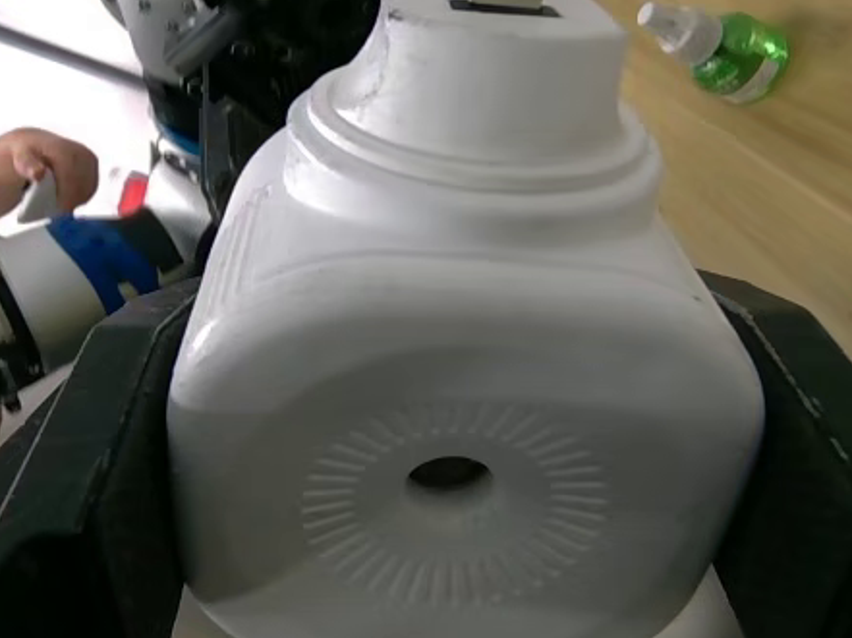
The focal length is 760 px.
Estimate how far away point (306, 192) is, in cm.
7.3
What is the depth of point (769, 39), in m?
0.397
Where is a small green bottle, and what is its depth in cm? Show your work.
Location: (737, 53)
Opposite edges: (640, 9), (777, 78)
Size in pixels = sqrt((777 - 640)^2 + (78 - 9)^2) = 153 px
Physical size: about 8.1 cm
Depth = focal length * physical size / size in pixels = 760 * 8.1 / 153 = 40.2 cm
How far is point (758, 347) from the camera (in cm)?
7.5
